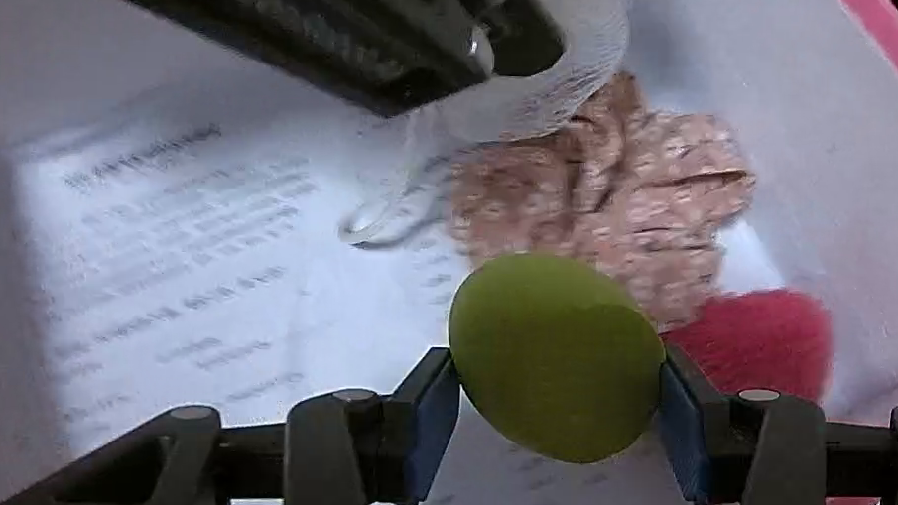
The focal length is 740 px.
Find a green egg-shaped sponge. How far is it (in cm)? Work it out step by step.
Pixel: (554, 351)
Opposite edges: (505, 436), (603, 276)
Size in the image = √((603 - 505)² + (436 - 276)²) = 188 px
True size ≈ 3.7 cm
Depth = focal length · true size / size in the image = 740 · 3.7 / 188 = 14.6 cm
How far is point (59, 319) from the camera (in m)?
0.193
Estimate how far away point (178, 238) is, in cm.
21.7
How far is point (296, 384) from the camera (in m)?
0.206
